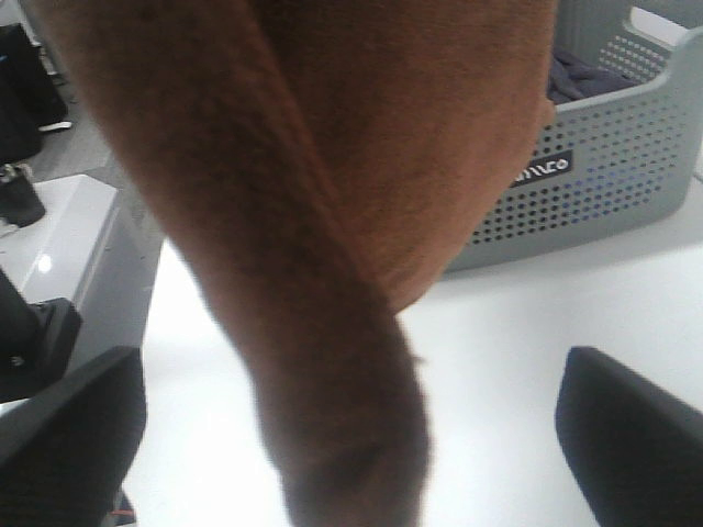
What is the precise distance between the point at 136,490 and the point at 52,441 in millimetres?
384

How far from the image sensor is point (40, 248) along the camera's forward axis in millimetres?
1122

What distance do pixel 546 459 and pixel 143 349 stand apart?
369mm

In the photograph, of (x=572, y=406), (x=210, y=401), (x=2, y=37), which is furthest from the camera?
(x=2, y=37)

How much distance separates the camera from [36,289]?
3.467 ft

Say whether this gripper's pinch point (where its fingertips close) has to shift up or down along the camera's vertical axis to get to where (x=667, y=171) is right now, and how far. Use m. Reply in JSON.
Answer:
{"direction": "up", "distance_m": 0.094}

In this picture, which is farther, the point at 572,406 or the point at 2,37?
the point at 2,37

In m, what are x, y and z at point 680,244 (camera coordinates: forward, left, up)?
(0.498, -0.295, 0.000)

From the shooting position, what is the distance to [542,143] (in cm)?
43.2

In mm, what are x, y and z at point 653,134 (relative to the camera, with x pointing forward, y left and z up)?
(448, -243, 89)

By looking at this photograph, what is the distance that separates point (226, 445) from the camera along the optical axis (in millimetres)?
432

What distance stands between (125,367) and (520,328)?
0.400 meters

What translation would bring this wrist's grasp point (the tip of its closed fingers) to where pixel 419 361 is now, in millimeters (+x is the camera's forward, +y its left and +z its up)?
(335, -56, -66)

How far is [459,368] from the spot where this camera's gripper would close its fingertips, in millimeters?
340

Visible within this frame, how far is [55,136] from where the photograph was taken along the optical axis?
9.234ft

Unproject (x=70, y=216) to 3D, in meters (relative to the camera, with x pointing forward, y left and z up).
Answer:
(1.212, 0.614, 0.061)

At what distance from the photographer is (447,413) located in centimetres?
41.3

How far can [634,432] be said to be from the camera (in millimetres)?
93

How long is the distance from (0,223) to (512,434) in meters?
1.209

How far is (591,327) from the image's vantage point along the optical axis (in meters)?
0.447

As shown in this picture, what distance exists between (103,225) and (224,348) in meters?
0.851

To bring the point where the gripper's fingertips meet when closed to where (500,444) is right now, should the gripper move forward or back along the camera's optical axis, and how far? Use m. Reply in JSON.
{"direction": "forward", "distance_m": 0.266}

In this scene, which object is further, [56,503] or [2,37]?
[2,37]

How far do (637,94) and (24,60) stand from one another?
3.173 m

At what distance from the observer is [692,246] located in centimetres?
49.3

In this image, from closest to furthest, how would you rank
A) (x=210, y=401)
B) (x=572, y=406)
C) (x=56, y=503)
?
(x=56, y=503) → (x=572, y=406) → (x=210, y=401)

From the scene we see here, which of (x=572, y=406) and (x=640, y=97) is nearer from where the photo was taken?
(x=572, y=406)
